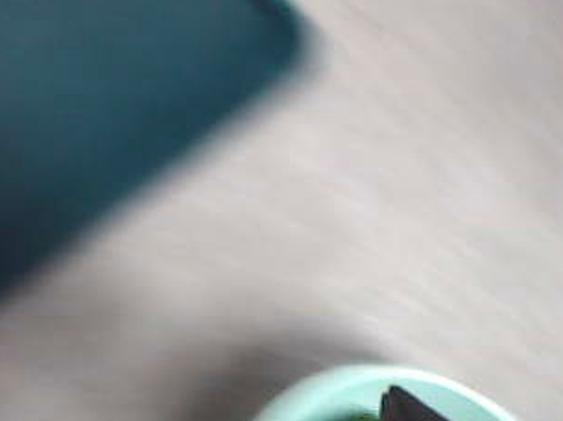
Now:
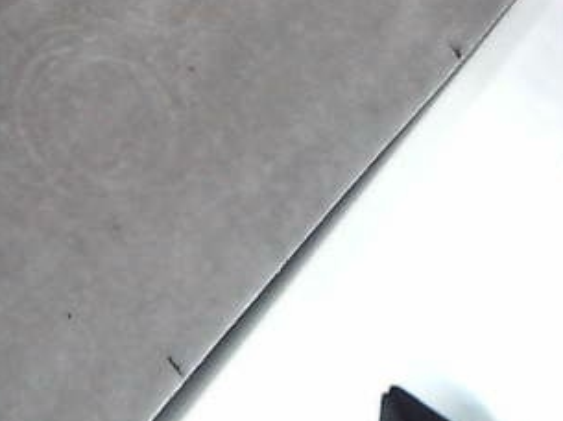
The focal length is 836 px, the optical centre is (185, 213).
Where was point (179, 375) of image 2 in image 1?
out of view
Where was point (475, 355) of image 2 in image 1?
out of view
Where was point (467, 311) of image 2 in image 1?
out of view
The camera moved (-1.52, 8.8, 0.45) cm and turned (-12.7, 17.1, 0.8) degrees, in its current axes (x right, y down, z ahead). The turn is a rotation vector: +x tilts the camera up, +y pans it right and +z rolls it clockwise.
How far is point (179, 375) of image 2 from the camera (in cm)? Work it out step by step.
Match in image 1: out of view, so can't triangulate
Estimated depth ≈ 31.3 cm
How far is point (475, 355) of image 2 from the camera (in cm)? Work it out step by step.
Match in image 1: out of view, so can't triangulate
Estimated depth ≈ 38.6 cm
